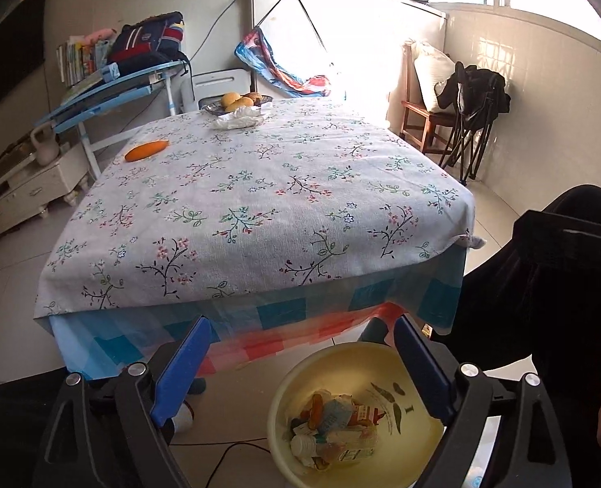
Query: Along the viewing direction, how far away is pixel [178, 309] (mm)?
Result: 233 mm
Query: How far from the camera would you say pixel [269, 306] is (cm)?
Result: 26.5 cm
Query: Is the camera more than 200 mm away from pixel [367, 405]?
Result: Yes
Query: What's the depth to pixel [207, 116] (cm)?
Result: 47.9 cm
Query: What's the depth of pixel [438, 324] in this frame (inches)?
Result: 11.0 in
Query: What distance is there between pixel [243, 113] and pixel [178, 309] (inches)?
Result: 12.8 in
